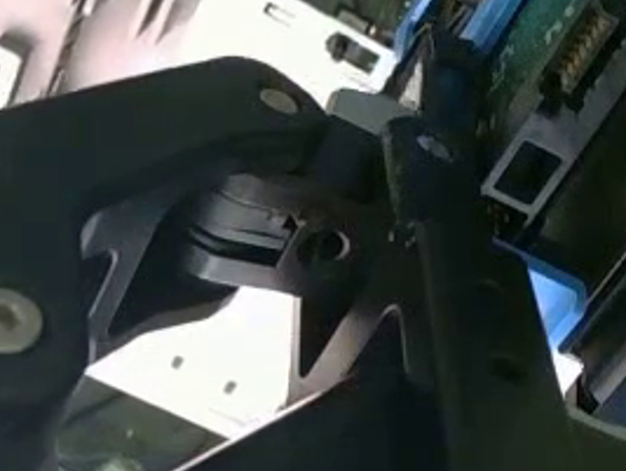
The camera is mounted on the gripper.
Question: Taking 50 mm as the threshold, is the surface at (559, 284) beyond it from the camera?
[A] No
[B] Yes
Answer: B

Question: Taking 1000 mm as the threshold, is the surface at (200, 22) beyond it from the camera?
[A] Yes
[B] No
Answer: B

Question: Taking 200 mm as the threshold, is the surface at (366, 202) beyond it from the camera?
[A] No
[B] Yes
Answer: A

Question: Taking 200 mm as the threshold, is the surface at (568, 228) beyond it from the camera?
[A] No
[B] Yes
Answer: A

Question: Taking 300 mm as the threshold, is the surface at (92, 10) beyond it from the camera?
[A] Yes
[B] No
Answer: A

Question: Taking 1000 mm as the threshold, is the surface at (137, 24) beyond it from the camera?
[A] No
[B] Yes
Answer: A

